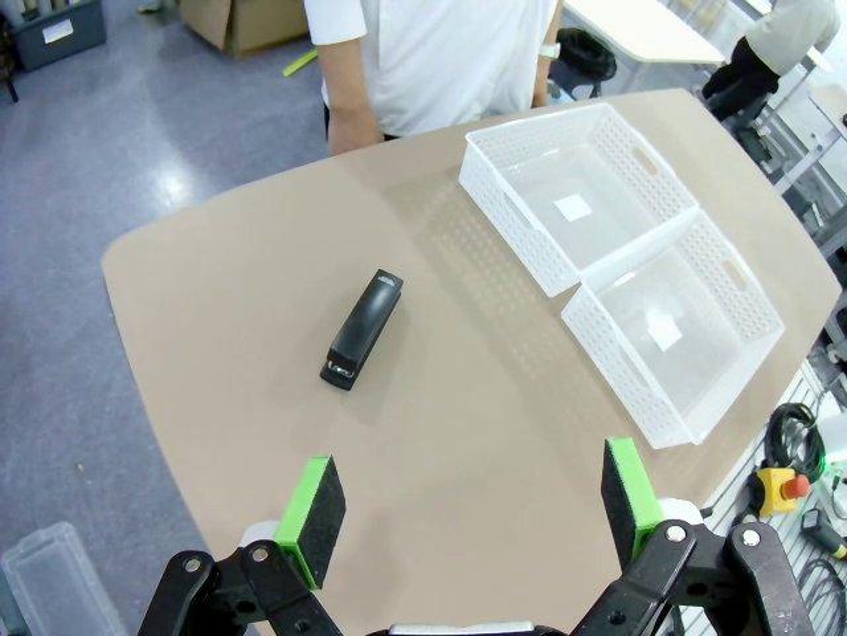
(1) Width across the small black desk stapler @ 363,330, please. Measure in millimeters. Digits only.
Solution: 32
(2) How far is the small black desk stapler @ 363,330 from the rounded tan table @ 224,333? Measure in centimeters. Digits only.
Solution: 14
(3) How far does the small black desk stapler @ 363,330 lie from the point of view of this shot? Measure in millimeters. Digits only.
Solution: 419
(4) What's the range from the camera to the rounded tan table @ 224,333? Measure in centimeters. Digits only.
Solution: 44
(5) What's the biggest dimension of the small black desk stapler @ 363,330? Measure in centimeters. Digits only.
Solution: 12
